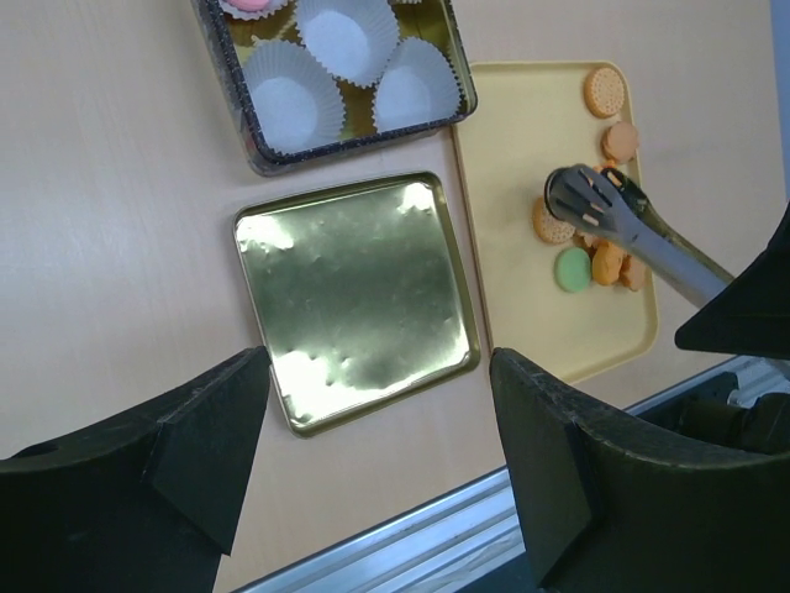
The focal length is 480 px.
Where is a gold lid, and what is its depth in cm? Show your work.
Pixel: (359, 298)
Endpoints: (331, 188), (388, 401)
Apparent size = sqrt((388 - 331)^2 + (401 - 188)^2) = 220 px
Actual size: about 17.5 cm
Depth = focal length * actual size / apparent size = 480 * 17.5 / 220 = 38.2 cm
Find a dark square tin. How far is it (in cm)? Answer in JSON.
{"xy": [248, 117], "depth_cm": 29.7}
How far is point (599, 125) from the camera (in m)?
0.487
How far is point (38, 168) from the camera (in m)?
0.289
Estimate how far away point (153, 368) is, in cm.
32.1
